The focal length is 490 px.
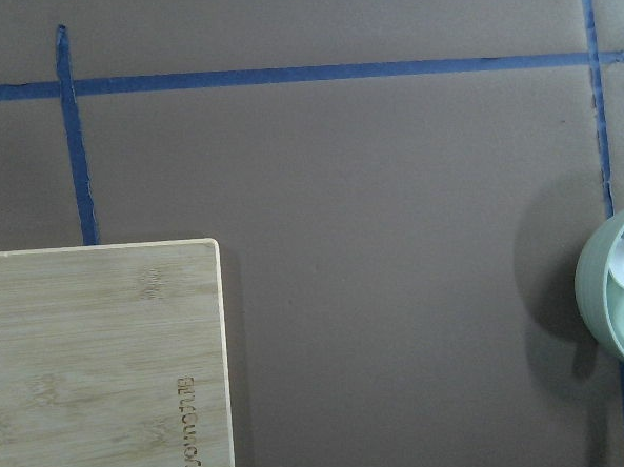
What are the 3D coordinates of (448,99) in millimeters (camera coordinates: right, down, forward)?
(103, -101, 370)

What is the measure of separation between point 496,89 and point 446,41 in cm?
5.4

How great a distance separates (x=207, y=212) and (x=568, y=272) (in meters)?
0.291

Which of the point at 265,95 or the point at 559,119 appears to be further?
the point at 559,119

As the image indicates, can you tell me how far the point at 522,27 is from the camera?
1.266ft

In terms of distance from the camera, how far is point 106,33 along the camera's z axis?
309 mm

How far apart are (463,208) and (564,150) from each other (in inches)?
4.08

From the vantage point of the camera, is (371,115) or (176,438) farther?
(371,115)

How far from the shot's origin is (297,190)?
1.116 ft

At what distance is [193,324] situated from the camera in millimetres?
307

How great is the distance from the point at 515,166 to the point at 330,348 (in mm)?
202

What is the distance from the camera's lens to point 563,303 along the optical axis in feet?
1.298

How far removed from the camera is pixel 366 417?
353 mm

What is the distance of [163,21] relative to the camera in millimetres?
318

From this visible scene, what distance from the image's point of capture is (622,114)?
1.348ft

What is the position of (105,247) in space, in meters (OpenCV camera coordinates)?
(-0.124, 0.009, 0.295)

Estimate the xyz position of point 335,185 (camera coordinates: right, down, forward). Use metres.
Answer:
(0.016, -0.034, 0.347)

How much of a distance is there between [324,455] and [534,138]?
11.43 inches

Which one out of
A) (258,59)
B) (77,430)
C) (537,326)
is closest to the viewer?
(77,430)

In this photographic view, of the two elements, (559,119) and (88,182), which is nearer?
(88,182)

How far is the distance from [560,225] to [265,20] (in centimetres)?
27.7

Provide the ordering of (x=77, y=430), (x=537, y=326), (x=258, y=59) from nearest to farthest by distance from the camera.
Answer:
(x=77, y=430)
(x=258, y=59)
(x=537, y=326)

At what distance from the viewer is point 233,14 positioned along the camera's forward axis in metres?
0.329
